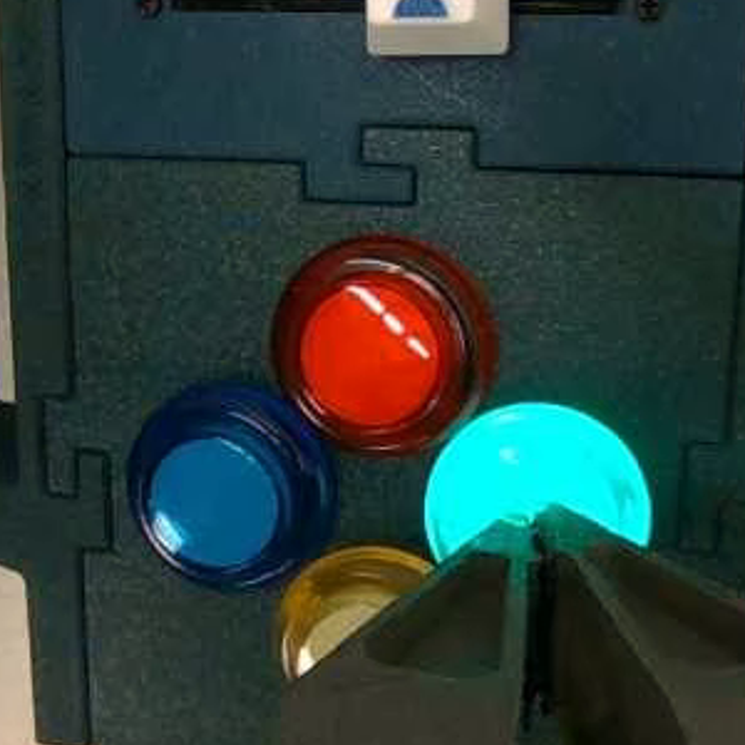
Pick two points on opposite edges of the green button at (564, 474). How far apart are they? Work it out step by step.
True size ≈ 3.1 cm
Edges: (427, 487), (639, 468)
Size in the image = √((639 - 427)² + (487 - 468)²) = 213 px
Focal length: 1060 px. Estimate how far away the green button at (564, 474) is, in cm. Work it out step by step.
Distance from the camera = focal length · true size / size in the image = 1060 · 3.1 / 213 = 15.4 cm
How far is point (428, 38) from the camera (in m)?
0.140
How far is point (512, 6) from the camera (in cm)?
14.5
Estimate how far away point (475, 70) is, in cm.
14.8
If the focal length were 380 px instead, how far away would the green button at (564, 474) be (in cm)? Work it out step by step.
Distance from the camera = focal length · true size / size in the image = 380 · 3.1 / 213 = 5.5 cm
